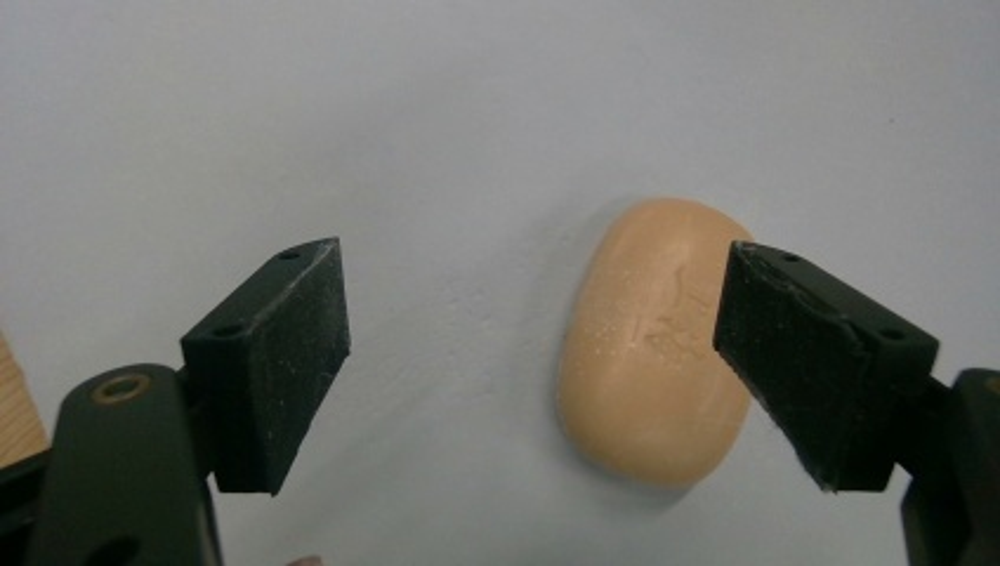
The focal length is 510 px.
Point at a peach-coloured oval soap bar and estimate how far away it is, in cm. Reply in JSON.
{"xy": [654, 397], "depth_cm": 14.3}
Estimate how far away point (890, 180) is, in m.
0.203
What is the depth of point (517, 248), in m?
0.182
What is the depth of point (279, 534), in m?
0.148
